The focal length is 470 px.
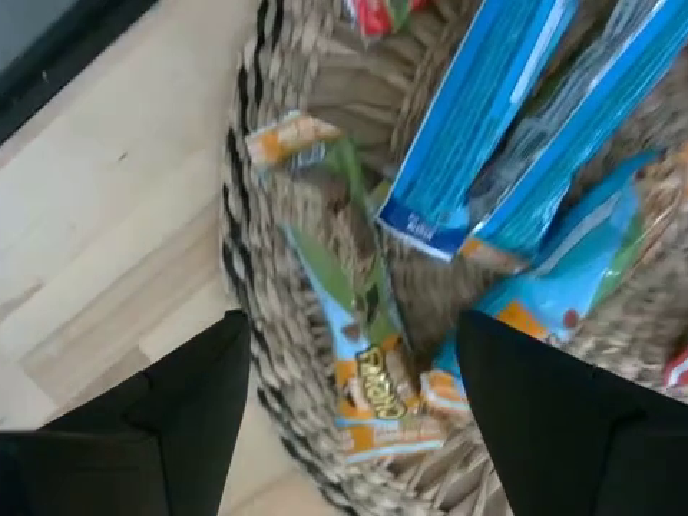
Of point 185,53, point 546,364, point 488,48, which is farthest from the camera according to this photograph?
point 185,53

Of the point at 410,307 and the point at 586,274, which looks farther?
the point at 410,307

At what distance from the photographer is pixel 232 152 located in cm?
17.9

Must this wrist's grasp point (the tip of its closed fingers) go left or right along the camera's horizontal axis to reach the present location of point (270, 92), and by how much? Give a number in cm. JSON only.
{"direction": "left", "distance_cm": 3.3}

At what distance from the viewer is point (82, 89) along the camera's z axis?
0.578 feet

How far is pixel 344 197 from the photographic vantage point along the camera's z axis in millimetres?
161

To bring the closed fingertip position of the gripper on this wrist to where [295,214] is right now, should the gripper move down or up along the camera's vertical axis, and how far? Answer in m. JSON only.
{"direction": "up", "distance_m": 0.033}

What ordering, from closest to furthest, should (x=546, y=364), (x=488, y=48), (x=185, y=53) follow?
1. (x=546, y=364)
2. (x=488, y=48)
3. (x=185, y=53)

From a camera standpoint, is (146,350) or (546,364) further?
(146,350)

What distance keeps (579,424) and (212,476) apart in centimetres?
5.8

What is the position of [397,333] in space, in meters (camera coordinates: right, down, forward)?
(0.020, 0.029, 0.180)

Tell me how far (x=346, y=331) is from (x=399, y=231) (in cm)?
4.1

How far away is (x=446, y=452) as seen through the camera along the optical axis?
0.202 m

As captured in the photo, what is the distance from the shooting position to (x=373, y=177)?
0.591ft

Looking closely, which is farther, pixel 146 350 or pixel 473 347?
pixel 146 350

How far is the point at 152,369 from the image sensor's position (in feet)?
0.239

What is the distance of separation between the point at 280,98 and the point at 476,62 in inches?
2.80

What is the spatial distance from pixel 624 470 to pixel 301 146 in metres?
0.132

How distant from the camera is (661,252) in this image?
192 millimetres

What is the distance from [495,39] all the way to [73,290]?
0.186 metres

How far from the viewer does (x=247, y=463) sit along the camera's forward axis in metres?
0.201

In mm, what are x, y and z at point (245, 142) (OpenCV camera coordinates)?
(-38, -45, 178)

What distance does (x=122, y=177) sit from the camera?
0.182 meters

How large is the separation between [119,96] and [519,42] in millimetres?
148

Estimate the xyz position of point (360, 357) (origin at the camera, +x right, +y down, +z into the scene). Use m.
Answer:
(0.006, 0.035, 0.166)

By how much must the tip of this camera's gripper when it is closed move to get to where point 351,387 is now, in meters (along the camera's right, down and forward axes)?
(-0.002, 0.030, 0.062)

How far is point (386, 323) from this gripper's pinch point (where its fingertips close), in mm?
69
